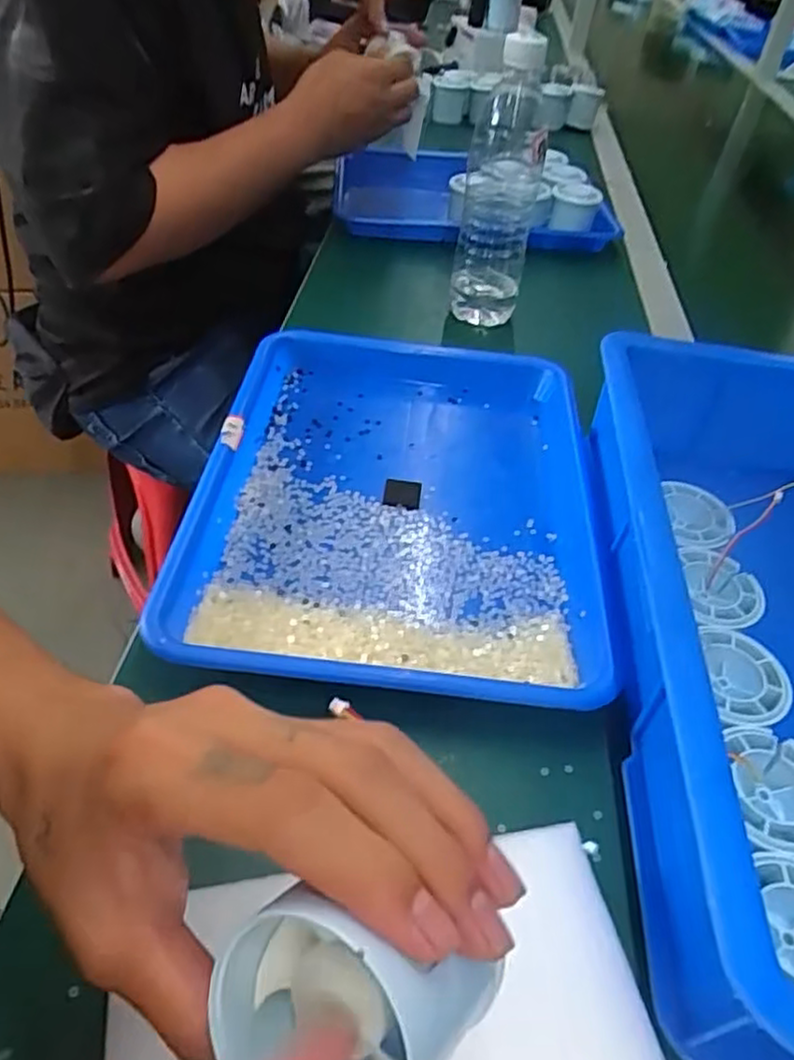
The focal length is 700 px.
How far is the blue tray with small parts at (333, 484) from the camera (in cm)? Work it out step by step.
Opposite edges: (140, 613), (607, 613)
Real span: about 31.2 cm
Span in the image = 607 - 140 = 467 px
Depth = focal length * real span / span in the image = 700 * 31.2 / 467 = 46.8 cm
